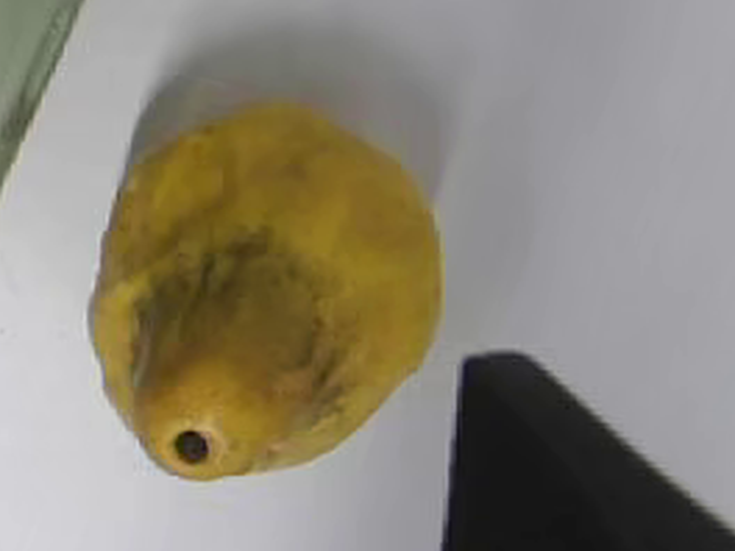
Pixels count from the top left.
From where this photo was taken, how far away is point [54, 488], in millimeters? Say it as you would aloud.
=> Three hundred five millimetres.
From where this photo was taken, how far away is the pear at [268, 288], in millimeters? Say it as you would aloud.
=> Two hundred thirty-three millimetres.
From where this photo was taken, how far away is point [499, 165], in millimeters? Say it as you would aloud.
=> Three hundred three millimetres.
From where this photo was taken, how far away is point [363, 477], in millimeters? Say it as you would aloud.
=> Three hundred sixteen millimetres.
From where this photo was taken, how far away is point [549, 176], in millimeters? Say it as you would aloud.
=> Three hundred five millimetres.
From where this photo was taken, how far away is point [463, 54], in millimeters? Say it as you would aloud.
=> Two hundred ninety-five millimetres.
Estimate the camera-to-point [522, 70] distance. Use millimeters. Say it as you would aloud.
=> Two hundred ninety-eight millimetres.
